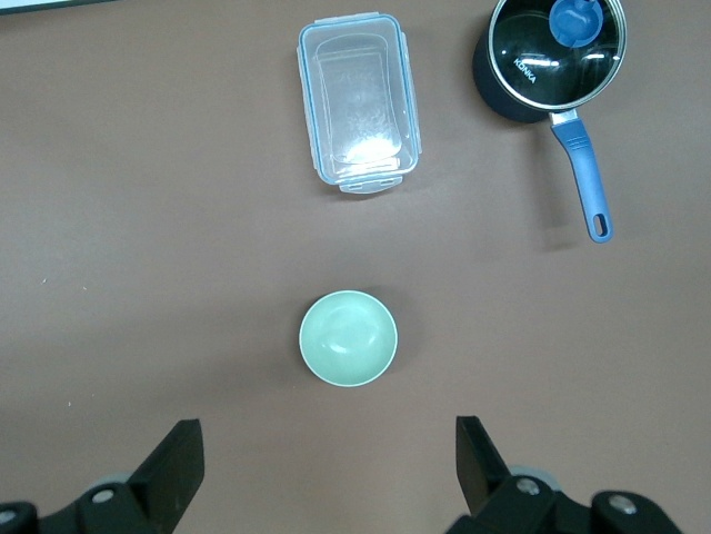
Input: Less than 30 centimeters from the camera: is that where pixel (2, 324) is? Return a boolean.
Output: False
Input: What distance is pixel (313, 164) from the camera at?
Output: 61.4 centimeters
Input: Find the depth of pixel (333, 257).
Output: 62.8 centimeters
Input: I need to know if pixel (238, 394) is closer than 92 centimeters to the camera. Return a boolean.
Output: True
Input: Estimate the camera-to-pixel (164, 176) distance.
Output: 61.2 centimeters
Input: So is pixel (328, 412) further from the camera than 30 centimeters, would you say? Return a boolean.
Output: True
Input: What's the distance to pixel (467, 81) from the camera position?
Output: 60.7 centimeters
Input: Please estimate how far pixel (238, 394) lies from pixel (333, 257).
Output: 25.0 centimeters
